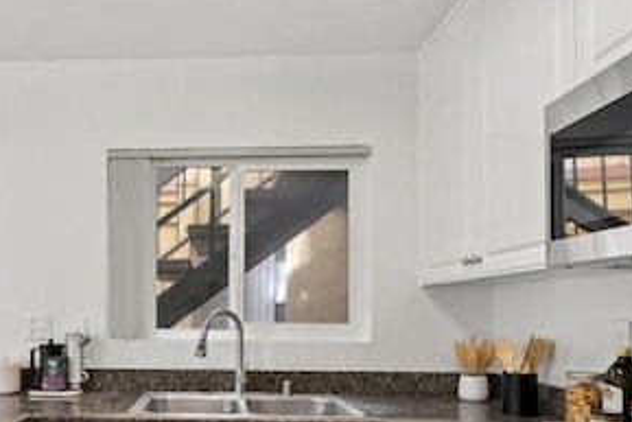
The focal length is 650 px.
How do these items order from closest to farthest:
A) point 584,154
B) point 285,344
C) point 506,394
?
point 584,154 < point 506,394 < point 285,344

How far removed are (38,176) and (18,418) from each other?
1.17m

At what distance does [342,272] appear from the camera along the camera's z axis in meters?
2.89

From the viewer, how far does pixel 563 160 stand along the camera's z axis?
154cm

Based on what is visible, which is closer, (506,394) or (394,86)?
(506,394)

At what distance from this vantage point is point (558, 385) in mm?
2315

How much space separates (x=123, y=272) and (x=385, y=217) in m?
1.13

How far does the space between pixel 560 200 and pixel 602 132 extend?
0.19 metres

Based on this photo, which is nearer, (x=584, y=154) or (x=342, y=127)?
(x=584, y=154)

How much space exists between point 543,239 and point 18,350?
6.69 feet

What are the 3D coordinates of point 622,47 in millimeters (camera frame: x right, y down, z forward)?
(589, -313, 1501)

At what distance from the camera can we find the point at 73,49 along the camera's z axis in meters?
2.63

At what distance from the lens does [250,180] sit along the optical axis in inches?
115

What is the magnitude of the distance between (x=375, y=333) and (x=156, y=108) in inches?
52.3

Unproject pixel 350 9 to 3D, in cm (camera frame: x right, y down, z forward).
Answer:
(10, -70, 248)

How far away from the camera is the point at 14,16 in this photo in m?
2.30

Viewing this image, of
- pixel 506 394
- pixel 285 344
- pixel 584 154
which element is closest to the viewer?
pixel 584 154

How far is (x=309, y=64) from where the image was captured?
287cm

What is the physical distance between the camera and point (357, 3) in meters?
2.43

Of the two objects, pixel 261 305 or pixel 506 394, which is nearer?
pixel 506 394

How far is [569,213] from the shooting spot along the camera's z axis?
151 cm

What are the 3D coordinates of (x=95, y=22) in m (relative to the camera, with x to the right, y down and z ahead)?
(-0.83, -0.69, 2.40)

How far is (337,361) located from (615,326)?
1.11 m
